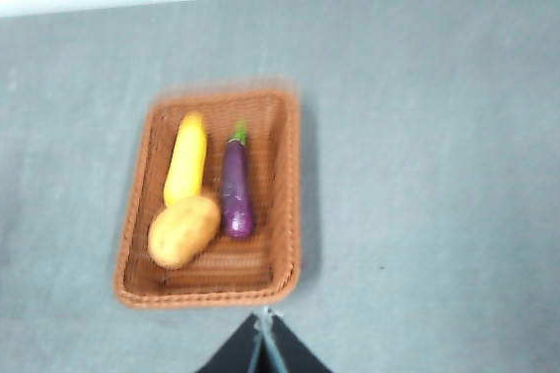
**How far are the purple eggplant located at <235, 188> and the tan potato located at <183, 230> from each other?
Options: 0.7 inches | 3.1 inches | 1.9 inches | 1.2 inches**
3.1 inches

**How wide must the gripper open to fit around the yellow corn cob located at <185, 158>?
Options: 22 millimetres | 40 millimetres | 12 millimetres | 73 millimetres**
40 millimetres

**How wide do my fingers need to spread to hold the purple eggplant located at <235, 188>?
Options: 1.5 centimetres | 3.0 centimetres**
3.0 centimetres

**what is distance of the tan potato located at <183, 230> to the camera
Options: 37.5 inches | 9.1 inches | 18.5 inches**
18.5 inches

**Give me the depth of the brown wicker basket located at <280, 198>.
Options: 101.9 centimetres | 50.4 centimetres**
50.4 centimetres

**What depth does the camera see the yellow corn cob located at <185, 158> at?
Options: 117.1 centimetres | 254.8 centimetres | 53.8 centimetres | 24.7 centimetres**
53.8 centimetres

